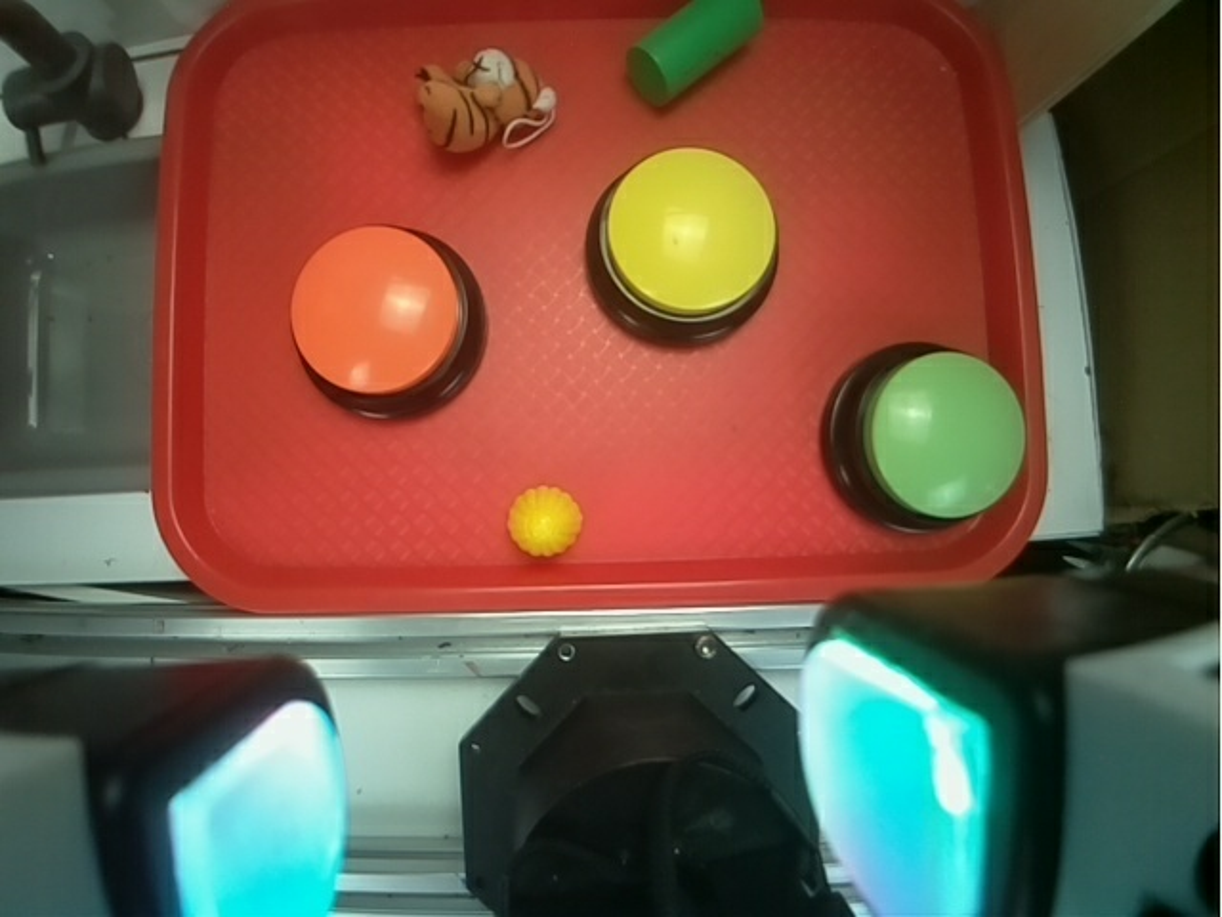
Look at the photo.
- Imagine wiping the image blank with a sideways stroke beginning at the left border. Does the green button at (938, 432) vanish ahead of the centre point?
= no
- Relative to the green button at (938, 432), is steering to the right a move toward or away from it?
= toward
- Once the picture is rotated 180 degrees, which would have the larger top-origin y pixel value, the yellow button at (690, 235) or the green cylinder at (697, 46)?
= the green cylinder
- Is the orange button at (379, 312)'s pixel column index in the image lower than the green cylinder at (697, 46)'s?
= yes
- Treating the picture as a map oriented with north at the top, which is further south: the green button at (938, 432) or the tiger toy at (476, 94)?
= the green button
- If a person looks straight into the lens, is the orange button at (379, 312) on their right side relative to the yellow button at (690, 235)?
= yes
